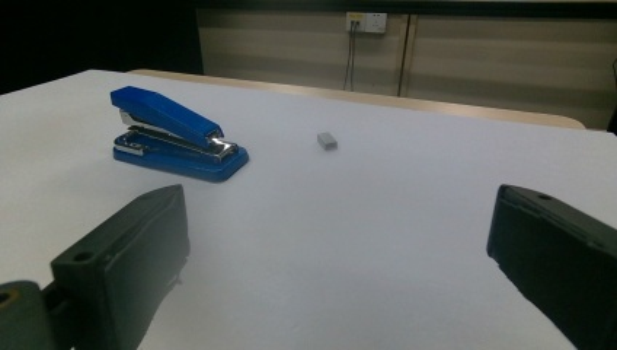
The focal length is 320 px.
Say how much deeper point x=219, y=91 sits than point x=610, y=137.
Around 15.2 cm.

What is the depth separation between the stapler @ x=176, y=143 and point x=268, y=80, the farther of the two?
Around 132.9 cm.

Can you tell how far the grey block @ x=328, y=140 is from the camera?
Around 31.6 cm.

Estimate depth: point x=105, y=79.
Around 53.5 cm.

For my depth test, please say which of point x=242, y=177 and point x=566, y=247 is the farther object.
Point x=242, y=177.

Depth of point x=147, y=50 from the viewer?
Around 108.2 cm.

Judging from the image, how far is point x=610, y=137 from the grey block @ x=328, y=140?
Around 28.6 cm.

